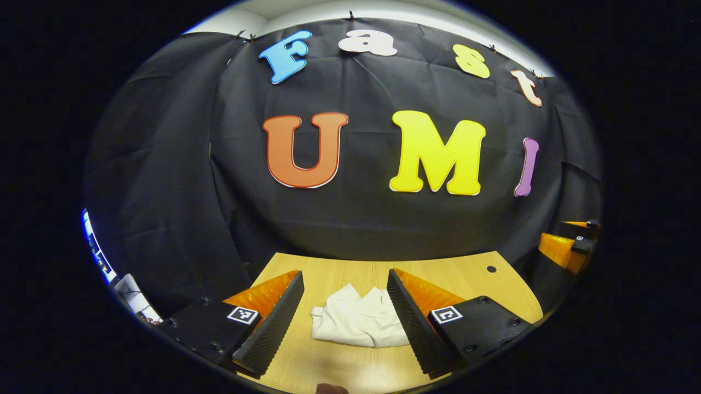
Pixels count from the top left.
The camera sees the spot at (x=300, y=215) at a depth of 51.2 cm.
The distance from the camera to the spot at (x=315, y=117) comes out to 42.7 cm.
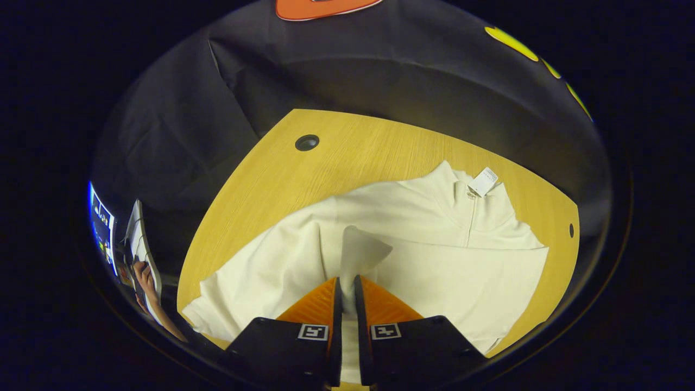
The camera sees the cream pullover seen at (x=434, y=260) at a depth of 21.1 cm.
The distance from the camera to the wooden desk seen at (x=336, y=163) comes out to 32.4 cm.
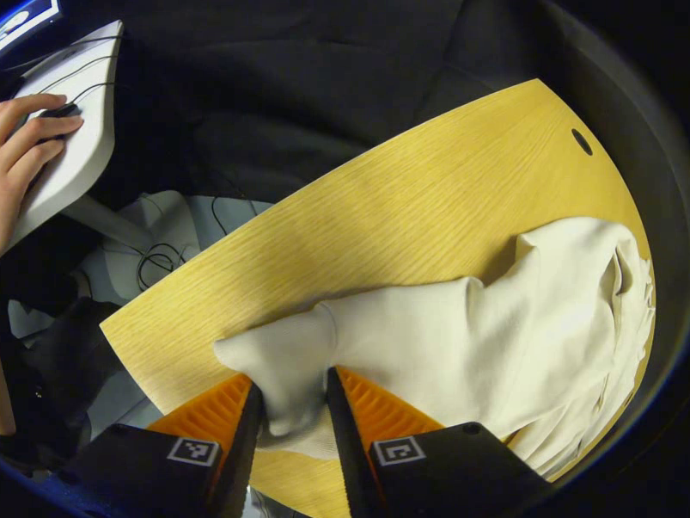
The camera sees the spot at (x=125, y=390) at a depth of 69.5 cm.
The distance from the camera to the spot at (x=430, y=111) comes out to 66.1 cm.
